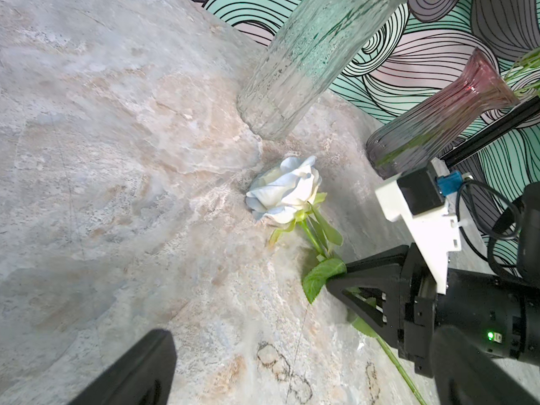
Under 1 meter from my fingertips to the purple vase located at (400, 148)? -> Yes.
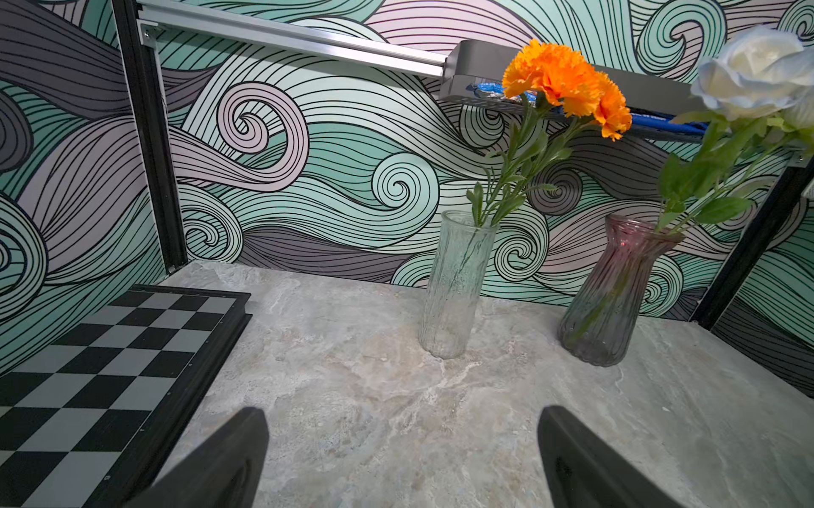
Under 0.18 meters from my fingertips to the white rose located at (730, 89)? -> No.
